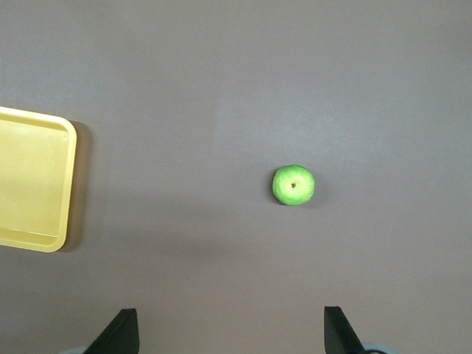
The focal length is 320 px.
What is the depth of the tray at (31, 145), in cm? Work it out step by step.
Physical size ≈ 26.1 cm
Opposite edges: (19, 247), (33, 113)
Size in pixels = √((33 - 19)² + (247 - 113)²) = 135 px
Distance from the camera = focal length · physical size / size in pixels = 320 · 26.1 / 135 = 61.9 cm
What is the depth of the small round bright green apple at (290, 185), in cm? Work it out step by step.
Physical size ≈ 7.5 cm
Opposite edges: (272, 185), (314, 185)
Size in pixels = 314 - 272 = 42 px
Distance from the camera = focal length · physical size / size in pixels = 320 · 7.5 / 42 = 57.1 cm
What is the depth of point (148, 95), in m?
0.610
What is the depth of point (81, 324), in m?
0.665
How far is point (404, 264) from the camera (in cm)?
64.9
